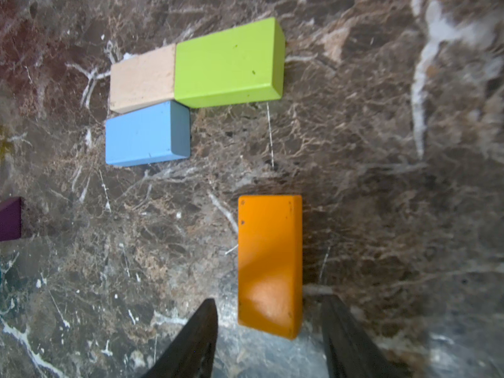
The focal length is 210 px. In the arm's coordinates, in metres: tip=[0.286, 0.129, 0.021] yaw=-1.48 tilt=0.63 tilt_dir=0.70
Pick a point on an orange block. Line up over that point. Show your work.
Orange block: pixel (270, 237)
Where the gripper would land: (272, 308)
Gap right in the image ≈ 0.001 m
Gap up in the image ≈ 0.030 m
Image right, in the arm's axes = (cos(yaw), sin(yaw)) = (cos(-1.48), sin(-1.48)) = (0.091, -0.996)
Image up, in the arm's axes = (-sin(yaw), cos(yaw)) = (0.996, 0.091)
Move = gap right × image right + gap up × image up = 0.001 × (0.091, -0.996) + 0.030 × (0.996, 0.091) = (0.030, 0.002) m
Goal = tip + move = (0.286, 0.129) + (0.030, 0.002) = (0.316, 0.131) m
Distance to move = √(0.030² + 0.002²) = 0.030 m
Lined up before moving (within 0.02 m)? 0.030 ≥ 0.02, so no
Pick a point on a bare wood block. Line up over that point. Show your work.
Bare wood block: pixel (142, 76)
Where the gripper would land: (272, 308)
Gap right in the image ≈ -0.085 m
Gap up in the image ≈ 0.115 m
Image right, in the arm's axes = (cos(yaw), sin(yaw)) = (cos(-1.48), sin(-1.48)) = (0.091, -0.996)
Image up, in the arm's axes = (-sin(yaw), cos(yaw)) = (0.996, 0.091)
Move = gap right × image right + gap up × image up = -0.085 × (0.091, -0.996) + 0.115 × (0.996, 0.091) = (0.107, 0.095) m
Goal = tip + move = (0.286, 0.129) + (0.107, 0.095) = (0.393, 0.224) m
Distance to move = √(0.107² + 0.095²) = 0.143 m
Lined up before moving (within 0.02 m)? 0.143 ≥ 0.02, so no
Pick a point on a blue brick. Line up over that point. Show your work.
Blue brick: pixel (146, 134)
Where the gripper would land: (272, 308)
Gap right in the image ≈ -0.080 m
Gap up in the image ≈ 0.081 m
Image right, in the arm's axes = (cos(yaw), sin(yaw)) = (cos(-1.48), sin(-1.48)) = (0.091, -0.996)
Image up, in the arm's axes = (-sin(yaw), cos(yaw)) = (0.996, 0.091)
Move = gap right × image right + gap up × image up = -0.080 × (0.091, -0.996) + 0.081 × (0.996, 0.091) = (0.073, 0.087) m
Goal = tip + move = (0.286, 0.129) + (0.073, 0.087) = (0.359, 0.216) m
Distance to move = √(0.073² + 0.087²) = 0.114 m
Lined up before moving (within 0.02 m)? 0.114 ≥ 0.02, so no
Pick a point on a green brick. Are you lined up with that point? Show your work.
Green brick: pixel (228, 63)
Where the gripper would land: (272, 308)
Gap right in the image ≈ -0.021 m
Gap up in the image ≈ 0.107 m
Image right, in the arm's axes = (cos(yaw), sin(yaw)) = (cos(-1.48), sin(-1.48)) = (0.091, -0.996)
Image up, in the arm's axes = (-sin(yaw), cos(yaw)) = (0.996, 0.091)
Move = gap right × image right + gap up × image up = -0.021 × (0.091, -0.996) + 0.107 × (0.996, 0.091) = (0.105, 0.031) m
Goal = tip + move = (0.286, 0.129) + (0.105, 0.031) = (0.391, 0.160) m
Distance to move = √(0.105² + 0.031²) = 0.109 m
Lined up (within 0.02 m)? 0.109 ≥ 0.02, so no
